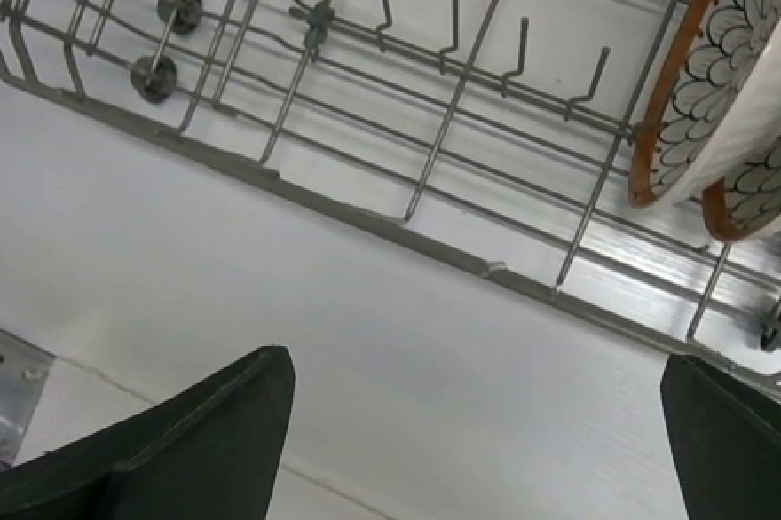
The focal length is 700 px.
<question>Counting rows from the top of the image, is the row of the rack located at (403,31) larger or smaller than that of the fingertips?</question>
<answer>Smaller</answer>
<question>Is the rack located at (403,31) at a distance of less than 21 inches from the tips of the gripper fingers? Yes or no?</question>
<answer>Yes</answer>
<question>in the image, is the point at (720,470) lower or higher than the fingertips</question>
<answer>Lower</answer>
